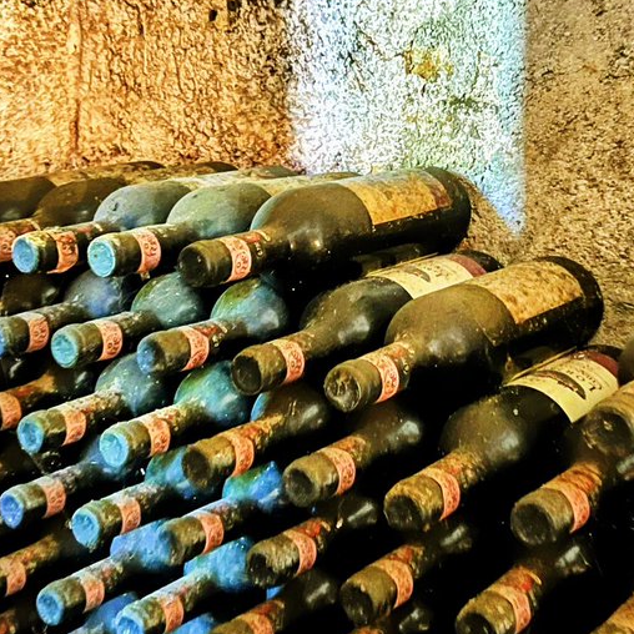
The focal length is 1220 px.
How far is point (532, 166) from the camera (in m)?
0.976
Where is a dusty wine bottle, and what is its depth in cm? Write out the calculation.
Location: (336, 225)
Opposite edges: (177, 263), (473, 192)
Span in the image = √((473 − 177)² + (263 − 192)²) = 304 px
Physical span ≈ 20.2 cm
Depth = focal length × physical span / span in the image = 1220 × 20.2 / 304 = 81.1 cm
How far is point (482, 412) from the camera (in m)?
0.695
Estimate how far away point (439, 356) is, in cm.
71.9
